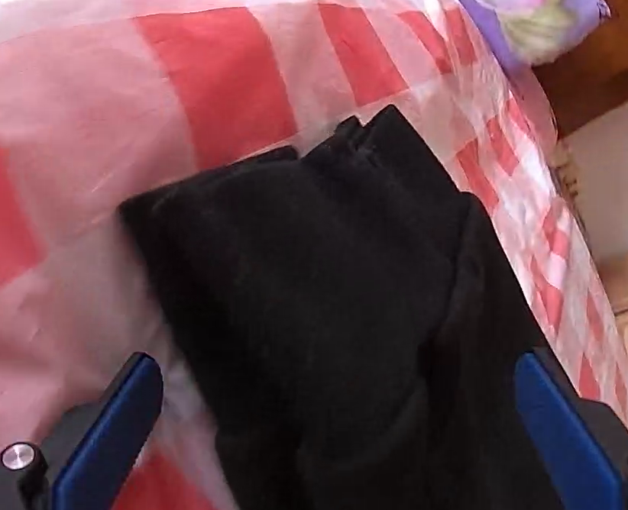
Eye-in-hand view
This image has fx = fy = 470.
Can you tell how much farther the camera is from the surface at column 127, row 100 than from the surface at column 92, row 472? A rough figure will do. Looks like 5 centimeters.
Determine whether the surface at column 192, row 185 is located at a distance greater than 6 centimeters from the camera. True or false? True.
does the camera sit more than 9 centimeters from the surface at column 299, row 498
True or false? True.
Estimate how far from the lens the surface at column 24, row 65 is. A rough figure will do. About 10 centimeters.
Depth to the surface at column 29, row 243, please. A rough figure will do. 9 centimeters or so.
Depth estimate for the surface at column 27, row 44, please. A rough figure will do. Approximately 10 centimeters.
If I drew a straight line from the surface at column 29, row 243 to the surface at column 299, row 498, how long would it be? A rough figure will do. approx 10 centimeters
